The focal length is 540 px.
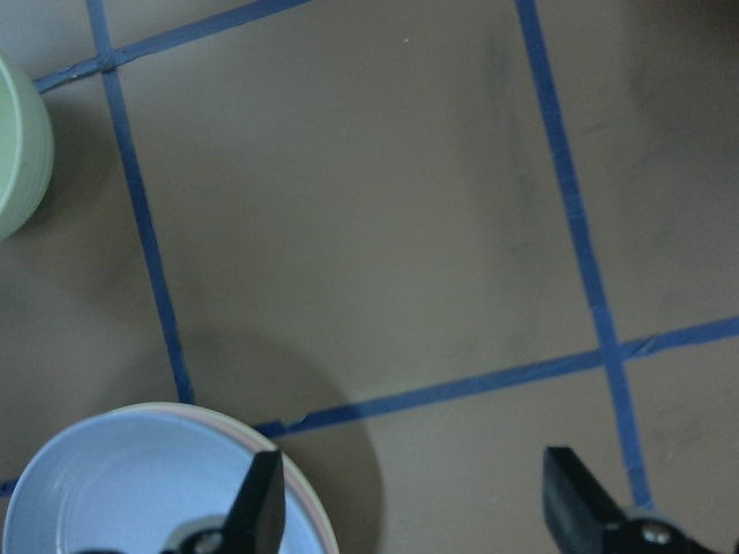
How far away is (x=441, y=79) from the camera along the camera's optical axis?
325 millimetres

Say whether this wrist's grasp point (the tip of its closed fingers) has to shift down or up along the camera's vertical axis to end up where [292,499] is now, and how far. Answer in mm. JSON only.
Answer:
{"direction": "down", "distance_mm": 68}

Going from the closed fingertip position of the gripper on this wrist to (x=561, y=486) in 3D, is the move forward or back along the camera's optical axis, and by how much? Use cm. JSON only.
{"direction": "back", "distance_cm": 2.7}

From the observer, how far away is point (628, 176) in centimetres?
31.6

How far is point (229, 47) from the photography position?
0.337 m

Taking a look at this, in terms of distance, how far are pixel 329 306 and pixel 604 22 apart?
235 millimetres

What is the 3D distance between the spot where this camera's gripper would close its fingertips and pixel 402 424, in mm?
179

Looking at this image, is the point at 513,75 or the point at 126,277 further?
the point at 126,277

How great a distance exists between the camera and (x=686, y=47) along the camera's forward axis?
0.309 metres

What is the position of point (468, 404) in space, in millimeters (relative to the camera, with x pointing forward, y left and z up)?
(331, -59, -79)

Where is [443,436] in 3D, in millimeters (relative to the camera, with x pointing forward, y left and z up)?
(333, -45, -99)

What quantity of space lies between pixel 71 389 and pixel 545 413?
1.010ft

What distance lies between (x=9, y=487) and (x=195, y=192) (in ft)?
0.791

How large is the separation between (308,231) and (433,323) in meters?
0.097

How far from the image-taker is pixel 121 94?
0.346 meters

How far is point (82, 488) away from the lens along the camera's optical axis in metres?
0.350

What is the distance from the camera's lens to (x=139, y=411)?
1.057 ft

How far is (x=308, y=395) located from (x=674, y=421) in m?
0.221

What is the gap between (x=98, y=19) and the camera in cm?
34.6

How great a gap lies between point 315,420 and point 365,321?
7.1 cm

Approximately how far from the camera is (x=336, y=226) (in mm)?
335

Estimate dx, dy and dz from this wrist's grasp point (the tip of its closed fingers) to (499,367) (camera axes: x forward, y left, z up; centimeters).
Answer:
(16.8, -6.6, 0.2)

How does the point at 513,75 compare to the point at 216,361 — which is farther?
the point at 216,361

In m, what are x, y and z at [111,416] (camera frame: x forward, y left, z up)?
(0.319, 0.155, -0.083)
